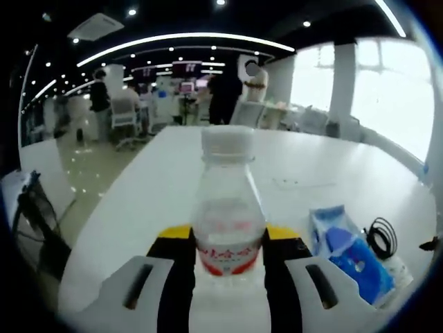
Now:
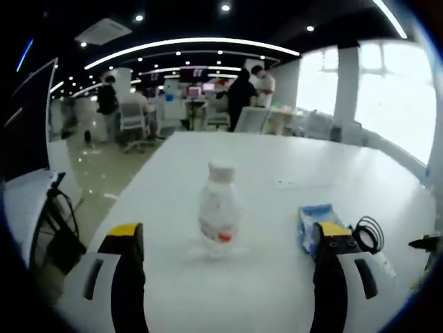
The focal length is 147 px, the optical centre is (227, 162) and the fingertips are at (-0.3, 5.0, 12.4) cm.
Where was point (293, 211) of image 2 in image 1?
[304, 214]
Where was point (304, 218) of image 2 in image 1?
[317, 224]
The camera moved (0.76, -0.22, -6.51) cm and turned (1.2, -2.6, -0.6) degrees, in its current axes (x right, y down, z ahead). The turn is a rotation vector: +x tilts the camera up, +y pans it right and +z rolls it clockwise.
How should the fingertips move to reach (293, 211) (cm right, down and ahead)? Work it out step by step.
In image 1: (304, 214)
Lens distortion: too large to triangulate
Depth by eye ~ 32.0 cm
Right of the camera ~ 16.2 cm
Down from the camera ~ 11.9 cm
Offset = (right, down, depth) - fingertips = (16.2, 11.9, 32.0) - (-0.3, 5.0, 12.4) = (16.5, 6.9, 19.6) cm
If I closed now, would that point be between the fingertips? no
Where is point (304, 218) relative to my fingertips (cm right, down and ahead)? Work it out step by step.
In image 1: (317, 224)
Lens distortion: too large to triangulate
Depth by eye ~ 28.0 cm
Right of the camera ~ 17.2 cm
Down from the camera ~ 12.6 cm
Offset = (right, down, depth) - fingertips = (17.2, 12.6, 28.0) - (-0.3, 5.0, 12.4) = (17.5, 7.6, 15.6) cm
If I closed now, would that point be between the fingertips? no
